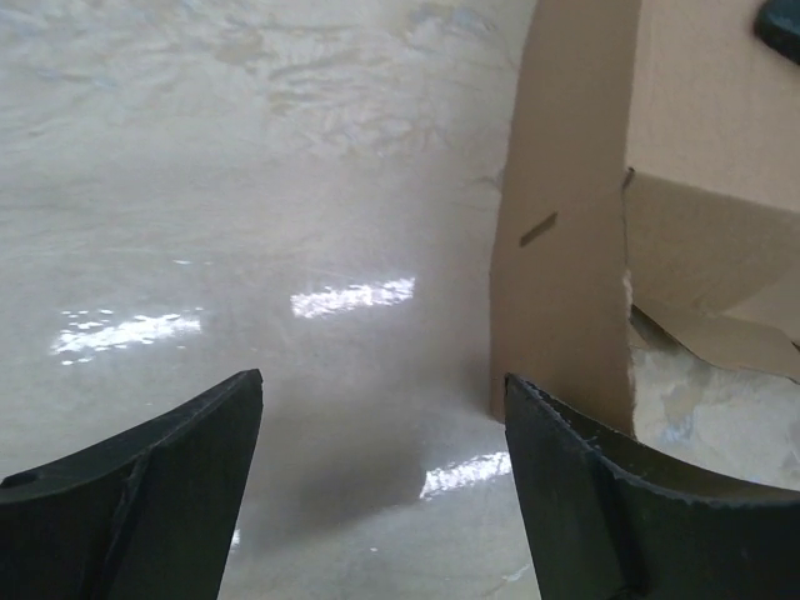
Q: Based on this wrist cam shot, is the box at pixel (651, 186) left of where the TCP is now?
A: no
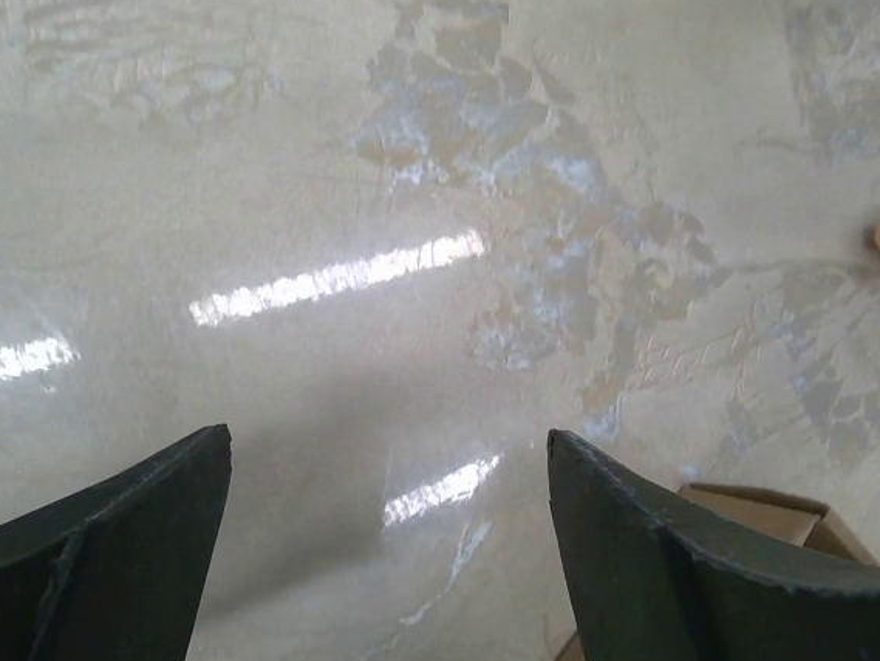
Q: Based on this wrist cam shot, is the box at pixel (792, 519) left of where the TCP is now?
A: no
